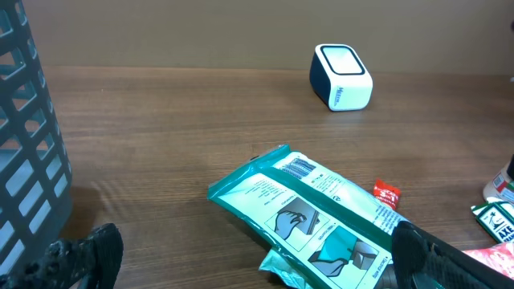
<question>Quick one: is the green packet at pixel <281, 191> leftward of the tool tip? (Y/N)</question>
<answer>N</answer>
<question>Does the TCP fall short of the green packet at pixel <281, 191> after 7.6 cm along its heading? (Y/N)</question>
<answer>Y</answer>
